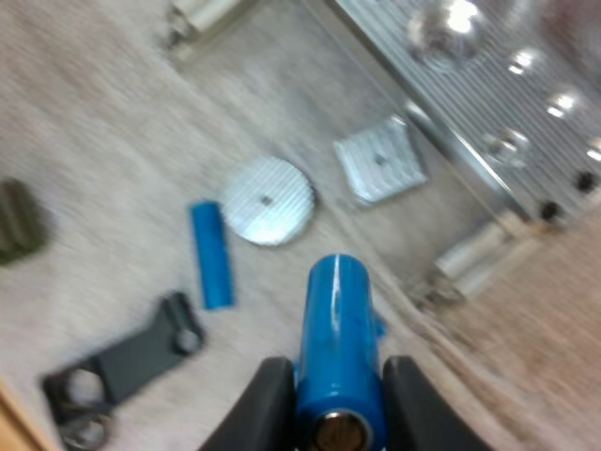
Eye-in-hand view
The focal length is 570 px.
[request] distance from camera to pixel column 490, row 261 (centimeters)?
[reply] Maybe 30.8cm.
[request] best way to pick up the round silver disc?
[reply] Grip it by opposite edges, with the fingertips low since it looks fairly flat.
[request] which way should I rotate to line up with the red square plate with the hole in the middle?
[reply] The square plate with the center hole is silver, not red, and it sits at an angle, so rotate slightly to match its edges.
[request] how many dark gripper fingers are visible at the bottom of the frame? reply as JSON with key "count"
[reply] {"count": 2}
